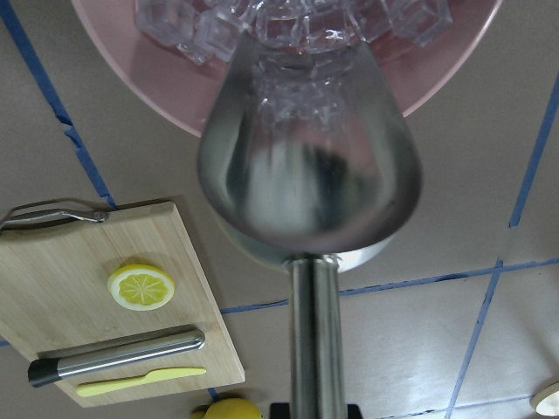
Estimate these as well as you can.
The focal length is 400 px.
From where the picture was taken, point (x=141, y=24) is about 21.7cm away.
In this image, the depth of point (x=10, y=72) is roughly 28.5cm.
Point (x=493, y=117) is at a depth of 34.4cm.
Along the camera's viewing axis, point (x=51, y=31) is 26.9cm out.
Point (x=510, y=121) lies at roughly 34.8cm from the camera.
